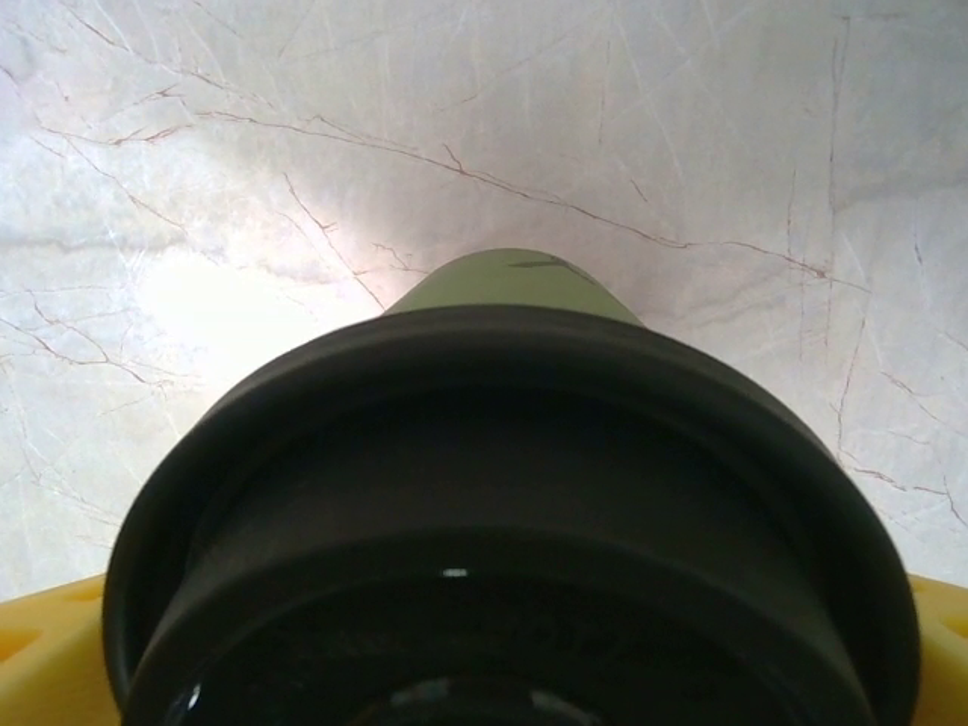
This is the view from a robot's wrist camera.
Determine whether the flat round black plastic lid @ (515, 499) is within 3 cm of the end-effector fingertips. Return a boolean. False
